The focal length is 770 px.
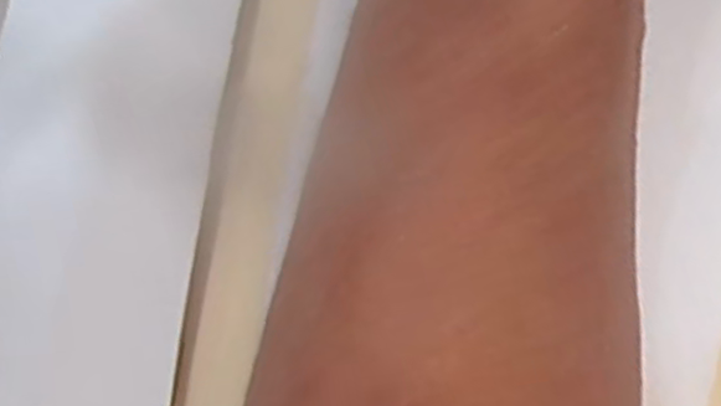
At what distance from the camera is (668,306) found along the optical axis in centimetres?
18.7

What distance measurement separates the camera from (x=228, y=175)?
6.98 inches

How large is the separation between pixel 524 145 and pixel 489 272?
1.9 centimetres

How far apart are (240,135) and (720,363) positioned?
0.12 meters

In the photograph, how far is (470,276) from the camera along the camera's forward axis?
0.372ft

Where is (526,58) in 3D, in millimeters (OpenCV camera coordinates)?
(23, -20, 108)

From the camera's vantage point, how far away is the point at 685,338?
0.19 meters

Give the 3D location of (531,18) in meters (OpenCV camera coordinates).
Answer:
(0.023, -0.026, 0.107)

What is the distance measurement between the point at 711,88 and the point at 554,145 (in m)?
0.10

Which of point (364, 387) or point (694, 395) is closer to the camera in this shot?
point (364, 387)

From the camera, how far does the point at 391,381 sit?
0.11 metres

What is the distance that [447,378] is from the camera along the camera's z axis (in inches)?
4.39

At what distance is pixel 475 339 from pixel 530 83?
1.46 inches

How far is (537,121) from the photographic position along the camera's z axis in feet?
0.36

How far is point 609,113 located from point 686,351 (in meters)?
0.10

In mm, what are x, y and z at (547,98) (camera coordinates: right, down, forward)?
(26, -15, 109)

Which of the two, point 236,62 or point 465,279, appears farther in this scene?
point 236,62

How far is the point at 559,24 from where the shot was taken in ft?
0.35

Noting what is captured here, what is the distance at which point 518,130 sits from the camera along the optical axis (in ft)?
0.36

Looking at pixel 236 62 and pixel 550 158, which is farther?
pixel 236 62
